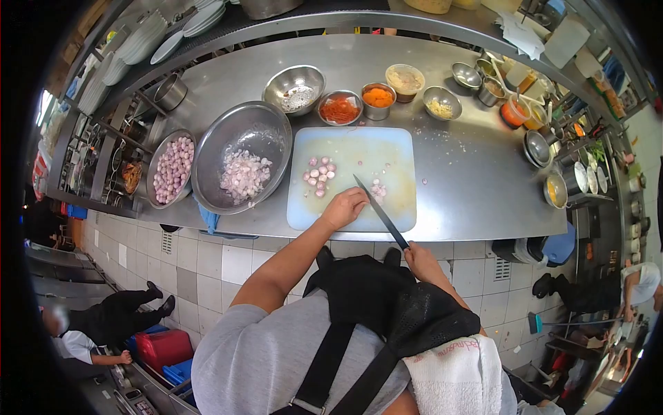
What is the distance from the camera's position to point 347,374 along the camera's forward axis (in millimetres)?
152

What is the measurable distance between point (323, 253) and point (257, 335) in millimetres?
1239

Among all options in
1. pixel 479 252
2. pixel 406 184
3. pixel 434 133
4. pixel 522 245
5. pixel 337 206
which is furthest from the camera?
pixel 479 252

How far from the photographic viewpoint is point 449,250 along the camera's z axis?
56.09 inches

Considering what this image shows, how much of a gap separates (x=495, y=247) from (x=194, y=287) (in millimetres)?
2552

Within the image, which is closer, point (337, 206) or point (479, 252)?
point (337, 206)

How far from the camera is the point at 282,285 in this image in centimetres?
40.4

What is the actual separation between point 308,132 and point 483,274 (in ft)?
5.240

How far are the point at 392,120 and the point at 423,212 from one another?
0.348 m

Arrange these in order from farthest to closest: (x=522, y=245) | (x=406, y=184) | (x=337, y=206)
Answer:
1. (x=522, y=245)
2. (x=406, y=184)
3. (x=337, y=206)

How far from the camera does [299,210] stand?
2.061 ft

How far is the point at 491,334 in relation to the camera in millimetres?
1296

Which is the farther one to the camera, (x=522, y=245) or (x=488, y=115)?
(x=522, y=245)

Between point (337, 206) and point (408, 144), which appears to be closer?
point (337, 206)

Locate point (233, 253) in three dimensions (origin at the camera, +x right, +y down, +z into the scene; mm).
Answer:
(-918, 387, 1447)

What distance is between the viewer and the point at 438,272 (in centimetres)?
46.6

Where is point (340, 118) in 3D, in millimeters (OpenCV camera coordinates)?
(-35, -290, 689)

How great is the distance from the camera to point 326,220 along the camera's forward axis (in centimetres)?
54.1

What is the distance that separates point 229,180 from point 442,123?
2.634ft

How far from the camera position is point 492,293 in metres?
1.351

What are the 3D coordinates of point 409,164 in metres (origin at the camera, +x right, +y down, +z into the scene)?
(0.184, -0.122, 0.647)

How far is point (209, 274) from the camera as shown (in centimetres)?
140.2

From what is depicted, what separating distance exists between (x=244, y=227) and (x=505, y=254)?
185.9 cm
